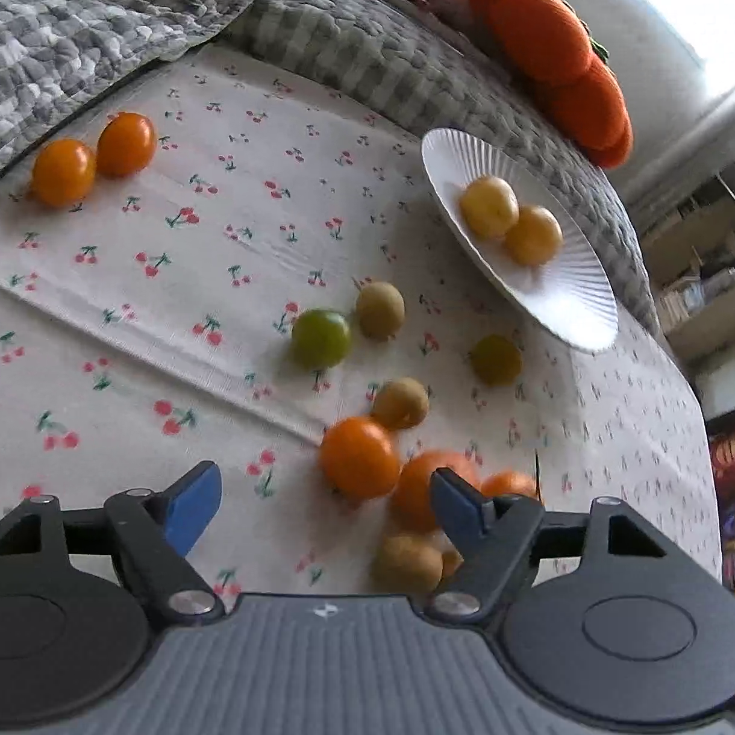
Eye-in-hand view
Query: If a sideways scanning beam hits the yellow-green fruit located at x=400, y=406 after the orange tomato located at x=126, y=145, is it travelling toward the right or left?
Result: Right.
Query: Suppose the image is rotated so its left edge becomes the top edge. Would the yellow-green fruit located at x=400, y=406 be above or below the orange tomato located at x=126, y=145?
Result: Below.
Query: Someone sharing the camera's viewpoint is told to glance toward the white ribbed plate located at x=567, y=294. With 12 o'clock straight ahead, should they glance nearer 3 o'clock or 9 o'clock?
Result: 3 o'clock.
Query: Hooking the white ribbed plate located at x=567, y=294 and towing it leftward across the picture would take it which way, away from the centre or toward the centre?
Result: Toward the centre.
